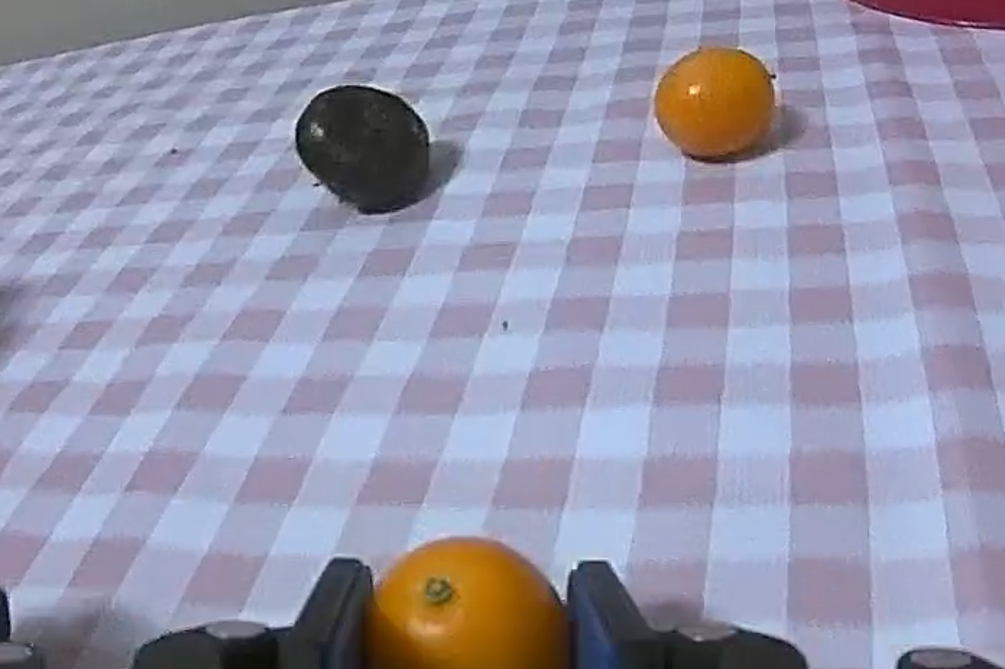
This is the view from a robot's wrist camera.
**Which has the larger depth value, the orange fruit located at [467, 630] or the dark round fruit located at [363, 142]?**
The dark round fruit.

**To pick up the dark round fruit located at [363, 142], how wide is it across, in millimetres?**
Roughly 44 millimetres.

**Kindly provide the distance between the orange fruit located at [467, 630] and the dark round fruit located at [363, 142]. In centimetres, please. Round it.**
Roughly 21 centimetres.

